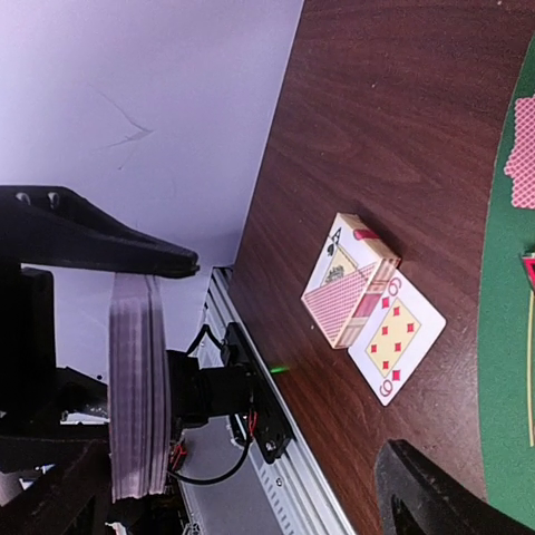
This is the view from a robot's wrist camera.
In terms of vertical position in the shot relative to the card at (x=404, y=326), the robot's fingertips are further down.
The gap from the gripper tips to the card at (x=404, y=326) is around 7.8 inches.
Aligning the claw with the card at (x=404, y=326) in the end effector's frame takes 4.6 inches to the right and 2.1 inches down.
